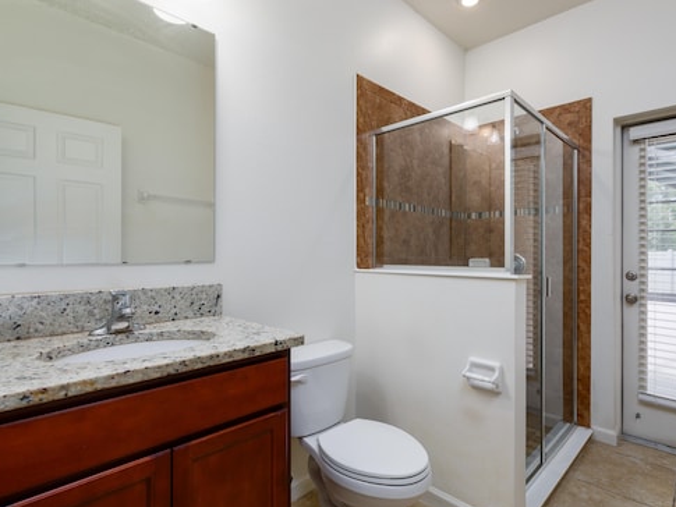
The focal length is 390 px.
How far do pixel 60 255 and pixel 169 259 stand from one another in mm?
315

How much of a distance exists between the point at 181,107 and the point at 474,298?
4.57ft

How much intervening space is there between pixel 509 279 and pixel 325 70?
1.37m

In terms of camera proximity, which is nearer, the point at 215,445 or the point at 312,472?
the point at 215,445

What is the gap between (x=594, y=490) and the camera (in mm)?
1773

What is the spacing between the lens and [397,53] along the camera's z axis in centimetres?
240

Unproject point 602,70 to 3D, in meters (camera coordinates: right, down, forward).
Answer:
(1.62, -1.12, 2.27)

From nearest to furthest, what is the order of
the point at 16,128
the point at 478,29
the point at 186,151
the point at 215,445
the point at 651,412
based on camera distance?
the point at 215,445 → the point at 16,128 → the point at 186,151 → the point at 651,412 → the point at 478,29

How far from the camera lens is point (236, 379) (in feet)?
3.56

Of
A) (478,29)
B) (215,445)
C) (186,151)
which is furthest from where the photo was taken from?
(478,29)

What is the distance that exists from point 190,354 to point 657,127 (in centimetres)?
270

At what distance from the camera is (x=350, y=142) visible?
6.97 feet

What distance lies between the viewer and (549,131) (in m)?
1.98

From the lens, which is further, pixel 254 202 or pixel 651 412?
pixel 651 412

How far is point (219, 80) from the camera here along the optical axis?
5.47ft

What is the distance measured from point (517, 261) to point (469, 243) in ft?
1.24

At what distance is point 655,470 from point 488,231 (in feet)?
5.25

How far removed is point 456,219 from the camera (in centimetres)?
216

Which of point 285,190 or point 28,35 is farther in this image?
point 285,190

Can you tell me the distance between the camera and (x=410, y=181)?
2.26 meters

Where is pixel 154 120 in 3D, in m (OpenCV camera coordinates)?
(-0.67, -0.49, 1.54)

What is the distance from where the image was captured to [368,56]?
223 centimetres

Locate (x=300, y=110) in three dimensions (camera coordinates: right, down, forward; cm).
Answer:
(-17, -68, 192)
